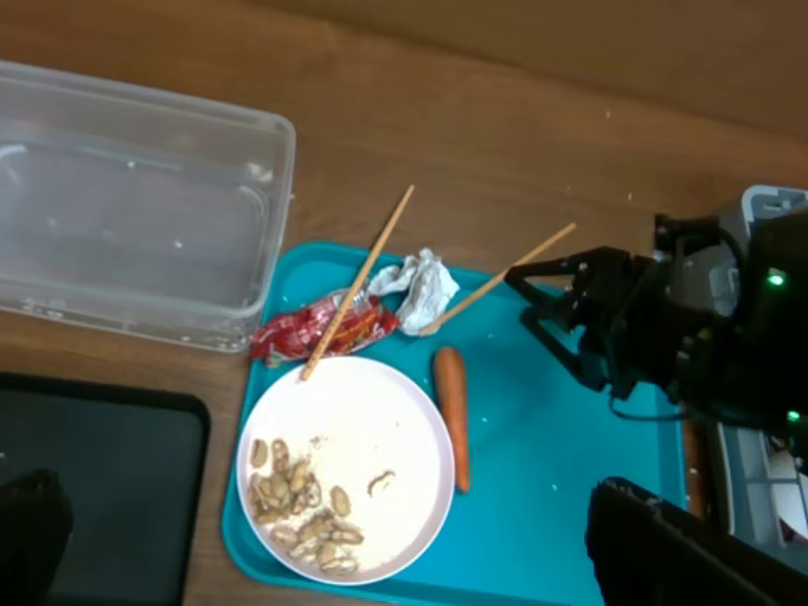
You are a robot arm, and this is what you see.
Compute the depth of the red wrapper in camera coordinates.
About 48.4cm from the camera.
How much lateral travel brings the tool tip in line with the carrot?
Probably 10.9cm right.
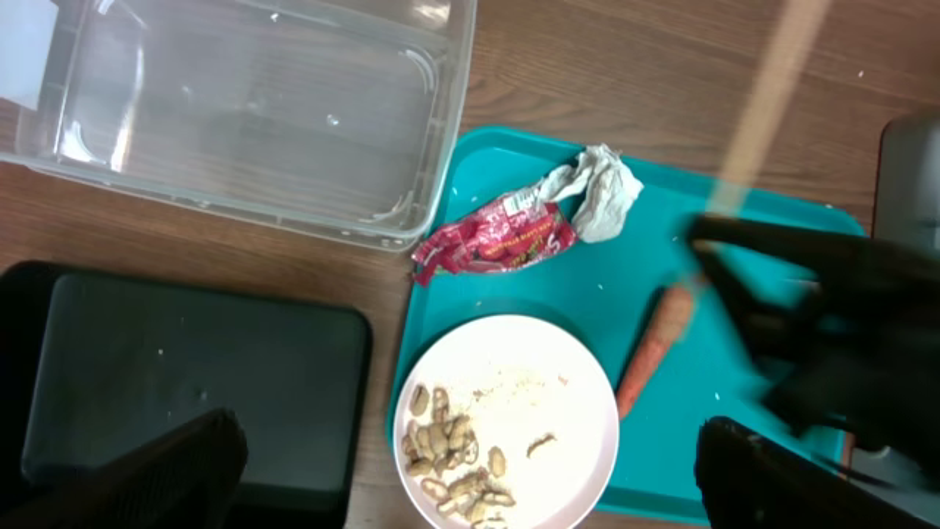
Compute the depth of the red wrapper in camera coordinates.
About 39.7cm from the camera.
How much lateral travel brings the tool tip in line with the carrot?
Probably 16.9cm right.
